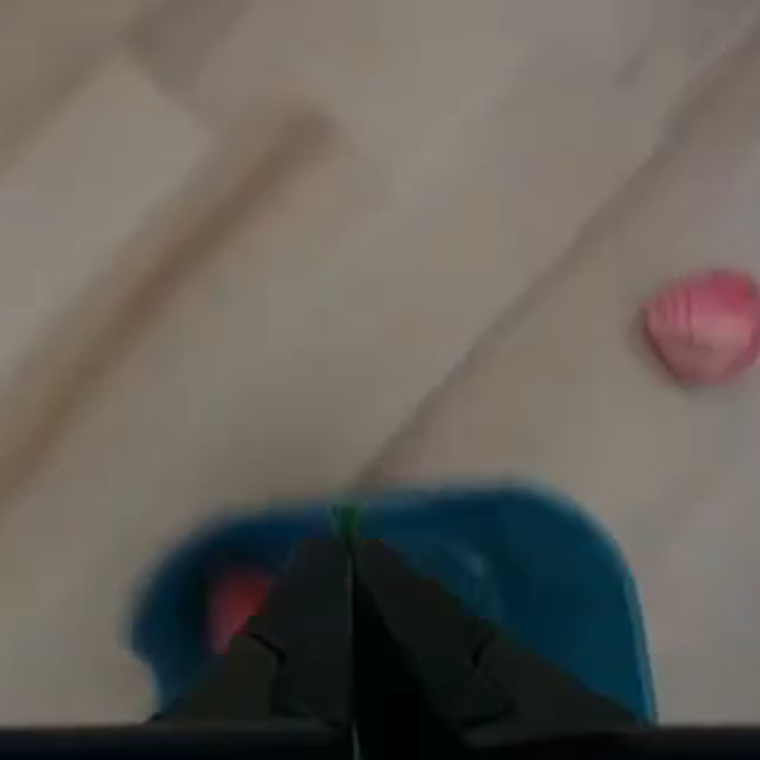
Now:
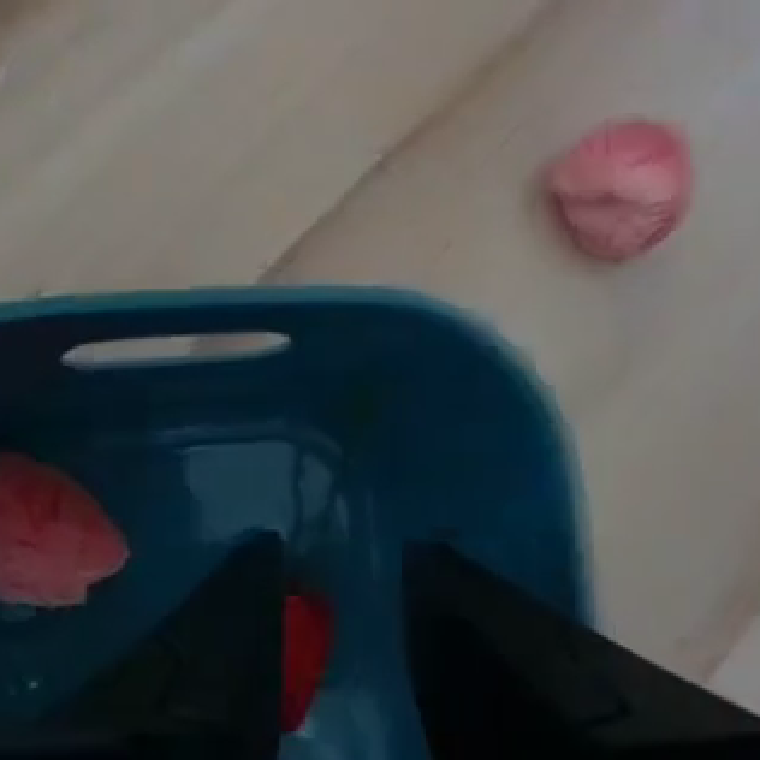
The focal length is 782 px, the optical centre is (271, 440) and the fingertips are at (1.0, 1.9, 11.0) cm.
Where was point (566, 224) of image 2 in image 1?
[662, 355]
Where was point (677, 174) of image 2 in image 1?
[752, 318]
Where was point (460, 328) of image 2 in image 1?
[561, 509]
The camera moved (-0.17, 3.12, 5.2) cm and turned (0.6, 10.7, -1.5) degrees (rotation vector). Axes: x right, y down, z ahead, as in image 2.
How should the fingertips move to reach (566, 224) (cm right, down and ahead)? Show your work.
Same point in image 1: (662, 355)
Lens distortion: small
With the camera's turn undone = (662, 355) rotated by (-0.6, -10.7, 1.5) degrees = (495, 377)
Disparity in y = 377 - 224 = 153 px
Pixels from centre = 377 - 440 = -63 px
Depth = (focal length * move down - pixels from centre * move ahead) / disparity = (782 * 3.12 - (-63) * 5.2) / 153 = (2439.84 - (-327.6)) / 153 = 2767.44 / 153 = 18.1 cm
Right of the camera = (x - centre x) * depth / focal length = (566 - 271) * 18.1 / 782 = 6.8 cm
Down from the camera = (y - centre y) * depth / focal length = (224 - 440) * 18.1 / 782 = -5.0 cm
From the fingertips = (right, down, depth) - fingertips = (6.8, -5.0, 18.1) - (1.0, 1.9, 11.0) = (5.8, -6.9, 7.1) cm
Between the fingers? no
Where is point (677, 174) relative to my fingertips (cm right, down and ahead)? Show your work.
Same point in image 1: (752, 318)
Lens distortion: small
With the camera's turn undone = (752, 318) rotated by (-0.6, -10.7, 1.5) degrees = (572, 346)
Disparity in y = 346 - 174 = 172 px
Pixels from centre = 346 - 440 = -94 px
Depth = (focal length * move down - pixels from centre * move ahead) / disparity = (782 * 3.12 - (-94) * 5.2) / 172 = (2439.84 - (-488.8)) / 172 = 2928.64 / 172 = 17.0 cm
Right of the camera = (x - centre x) * depth / focal length = (677 - 271) * 17.0 / 782 = 8.8 cm
Down from the camera = (y - centre y) * depth / focal length = (174 - 440) * 17.0 / 782 = -5.8 cm
From the fingertips = (right, down, depth) - fingertips = (8.8, -5.8, 17.0) - (1.0, 1.9, 11.0) = (7.8, -7.7, 6.0) cm
Between the fingers? no
